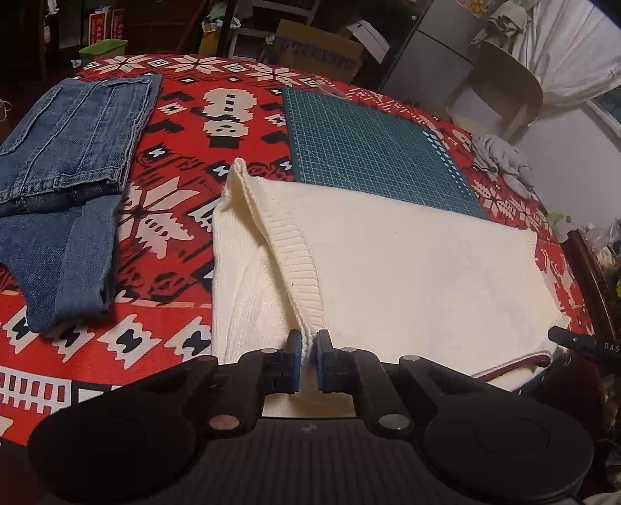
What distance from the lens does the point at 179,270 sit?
0.603 feet

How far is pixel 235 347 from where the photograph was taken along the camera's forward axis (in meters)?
0.16

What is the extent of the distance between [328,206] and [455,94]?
909mm

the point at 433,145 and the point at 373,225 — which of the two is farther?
the point at 433,145

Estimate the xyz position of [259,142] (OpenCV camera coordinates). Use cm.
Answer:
(-5.4, -13.6, 28.3)

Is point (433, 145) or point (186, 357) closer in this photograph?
point (186, 357)

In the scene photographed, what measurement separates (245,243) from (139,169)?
0.13 meters

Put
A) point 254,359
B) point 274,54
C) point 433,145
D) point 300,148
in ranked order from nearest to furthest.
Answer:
point 254,359 < point 300,148 < point 433,145 < point 274,54

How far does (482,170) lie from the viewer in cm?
46.7

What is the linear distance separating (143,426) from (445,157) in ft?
1.70

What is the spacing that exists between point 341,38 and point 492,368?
1627mm

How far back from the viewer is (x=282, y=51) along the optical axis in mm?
1246

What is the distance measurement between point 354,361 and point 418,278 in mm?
157

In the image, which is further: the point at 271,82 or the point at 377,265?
the point at 271,82

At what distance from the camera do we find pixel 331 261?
0.21 metres

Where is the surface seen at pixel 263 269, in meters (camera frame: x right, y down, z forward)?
(-0.031, -0.001, 0.189)

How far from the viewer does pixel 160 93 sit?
0.28 m

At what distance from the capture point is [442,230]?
0.909ft

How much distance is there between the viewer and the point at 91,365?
0.428 ft

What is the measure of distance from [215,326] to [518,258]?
0.36 meters

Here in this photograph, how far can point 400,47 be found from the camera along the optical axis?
3.935 feet

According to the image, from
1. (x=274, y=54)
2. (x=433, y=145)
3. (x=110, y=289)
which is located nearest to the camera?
(x=110, y=289)

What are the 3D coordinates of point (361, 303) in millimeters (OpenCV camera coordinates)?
(36, 23, 204)
